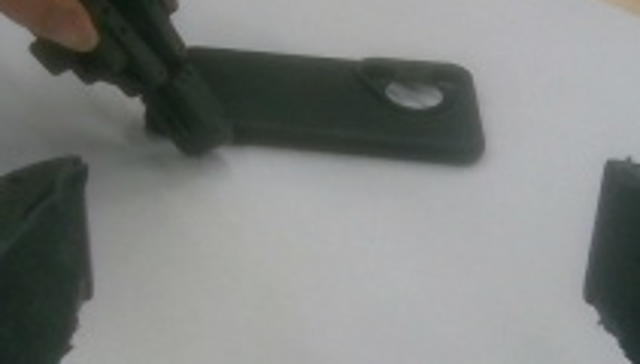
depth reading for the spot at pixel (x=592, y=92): 39 centimeters.
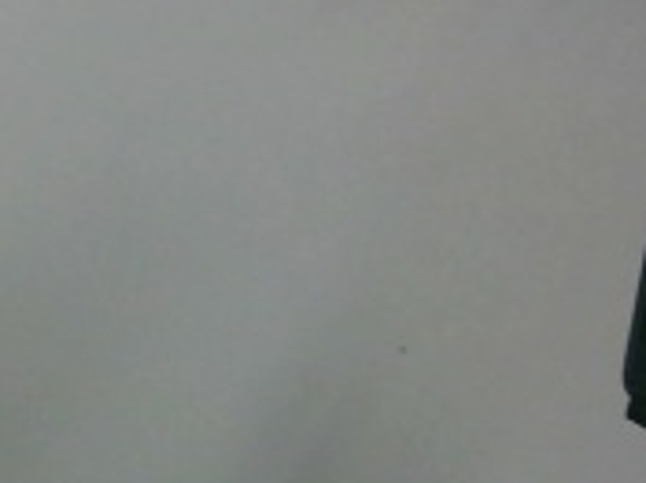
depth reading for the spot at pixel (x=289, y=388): 20 centimeters.
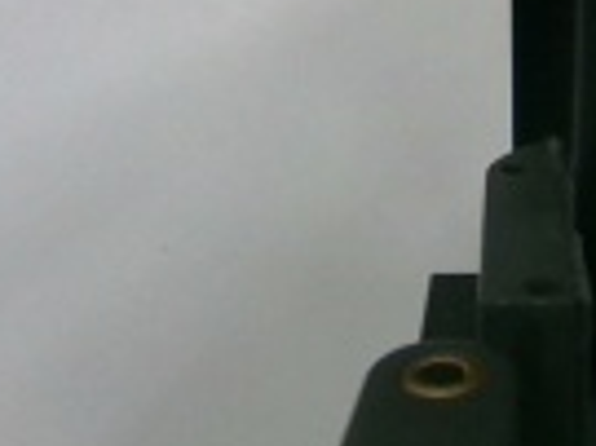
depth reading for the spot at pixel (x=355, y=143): 25 centimeters.
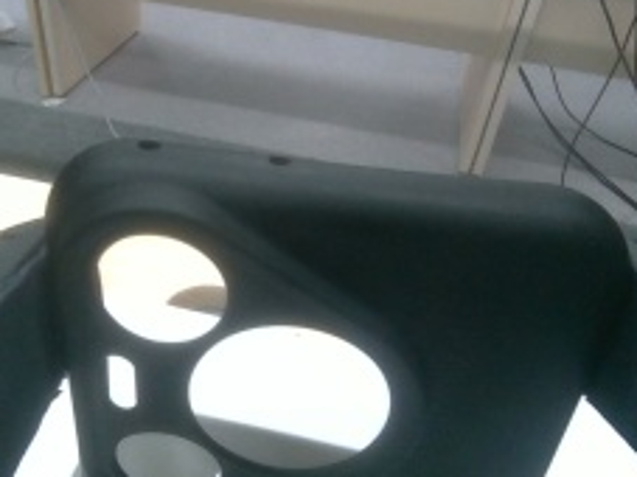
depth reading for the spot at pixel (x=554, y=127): 179 centimeters.
